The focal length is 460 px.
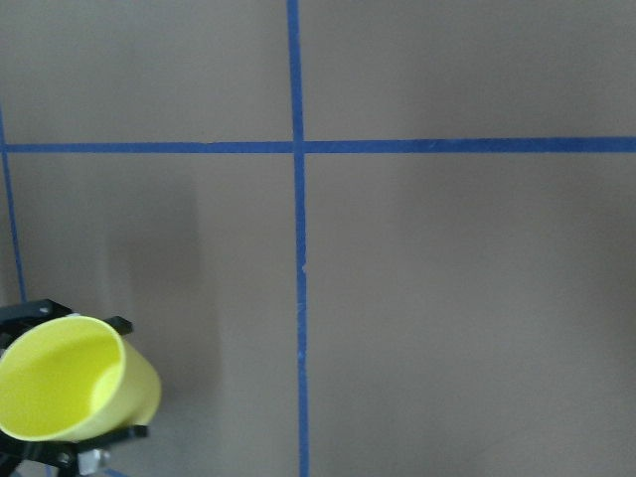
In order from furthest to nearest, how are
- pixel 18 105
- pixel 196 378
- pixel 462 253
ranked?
pixel 18 105
pixel 196 378
pixel 462 253

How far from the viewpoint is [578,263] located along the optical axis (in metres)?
0.305

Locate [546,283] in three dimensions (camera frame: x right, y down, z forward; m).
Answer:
(0.157, 0.032, 0.316)

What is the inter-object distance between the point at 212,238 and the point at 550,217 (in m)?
0.284

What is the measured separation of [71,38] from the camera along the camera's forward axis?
46.4 cm

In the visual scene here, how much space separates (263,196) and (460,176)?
0.166 metres

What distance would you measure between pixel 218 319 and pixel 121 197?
0.534ft

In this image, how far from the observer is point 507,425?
344mm

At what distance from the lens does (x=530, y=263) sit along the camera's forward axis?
0.318m

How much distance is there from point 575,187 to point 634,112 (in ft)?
0.177

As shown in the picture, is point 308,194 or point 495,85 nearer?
point 495,85

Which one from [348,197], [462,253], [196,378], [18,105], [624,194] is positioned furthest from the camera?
[18,105]

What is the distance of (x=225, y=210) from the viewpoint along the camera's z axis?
419mm

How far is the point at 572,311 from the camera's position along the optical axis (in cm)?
31.2

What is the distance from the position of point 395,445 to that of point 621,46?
1.098 ft

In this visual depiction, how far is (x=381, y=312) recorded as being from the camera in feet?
1.219

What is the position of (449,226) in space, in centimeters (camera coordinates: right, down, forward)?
(9.7, -0.8, 33.7)

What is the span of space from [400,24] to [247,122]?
5.78 inches

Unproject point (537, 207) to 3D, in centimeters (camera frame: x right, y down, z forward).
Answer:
(14.8, -2.0, 31.0)

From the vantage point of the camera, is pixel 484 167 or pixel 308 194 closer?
pixel 484 167

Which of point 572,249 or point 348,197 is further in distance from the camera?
point 348,197

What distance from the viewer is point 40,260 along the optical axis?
1.796 feet

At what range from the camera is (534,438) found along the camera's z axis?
0.337 metres
